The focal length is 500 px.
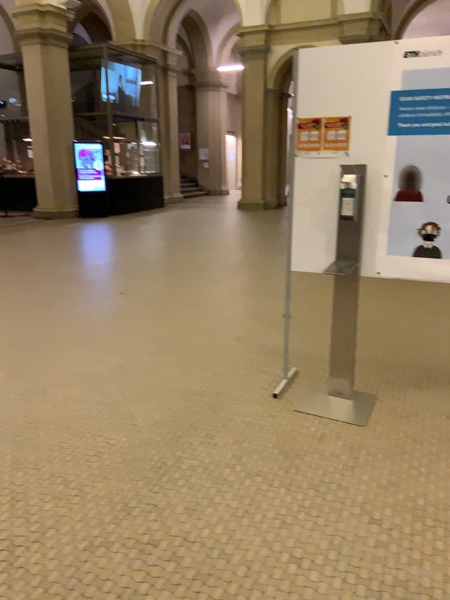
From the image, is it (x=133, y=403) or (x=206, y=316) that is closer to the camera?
(x=133, y=403)

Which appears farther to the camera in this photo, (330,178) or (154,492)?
(330,178)

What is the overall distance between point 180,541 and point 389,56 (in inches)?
95.1

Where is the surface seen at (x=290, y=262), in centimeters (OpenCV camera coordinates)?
(39, -18, 293)

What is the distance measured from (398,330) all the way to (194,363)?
1767 millimetres

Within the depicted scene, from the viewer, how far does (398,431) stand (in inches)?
102

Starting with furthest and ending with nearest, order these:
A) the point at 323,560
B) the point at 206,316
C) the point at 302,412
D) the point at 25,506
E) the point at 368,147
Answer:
the point at 206,316
the point at 302,412
the point at 368,147
the point at 25,506
the point at 323,560

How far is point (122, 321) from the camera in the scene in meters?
4.34

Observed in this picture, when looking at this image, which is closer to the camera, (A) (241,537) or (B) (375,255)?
(A) (241,537)

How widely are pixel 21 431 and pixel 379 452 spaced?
6.01 feet

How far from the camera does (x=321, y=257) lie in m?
2.86

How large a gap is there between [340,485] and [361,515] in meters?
0.20

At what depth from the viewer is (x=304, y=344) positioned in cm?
380

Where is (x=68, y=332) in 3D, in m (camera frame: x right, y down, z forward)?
(-1.28, 0.32, 4.07)

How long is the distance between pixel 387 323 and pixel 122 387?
2369 mm

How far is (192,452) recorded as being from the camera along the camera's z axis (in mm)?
2424

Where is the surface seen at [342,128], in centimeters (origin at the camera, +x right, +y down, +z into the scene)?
(63, -88, 267)

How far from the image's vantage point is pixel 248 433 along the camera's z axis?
2.59 metres

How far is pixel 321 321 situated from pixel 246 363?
3.67ft

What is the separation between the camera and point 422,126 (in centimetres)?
251

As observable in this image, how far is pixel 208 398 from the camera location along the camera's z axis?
2.98 metres

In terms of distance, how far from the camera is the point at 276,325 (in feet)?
13.8

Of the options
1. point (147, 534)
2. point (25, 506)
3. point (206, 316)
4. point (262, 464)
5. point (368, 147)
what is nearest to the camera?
point (147, 534)
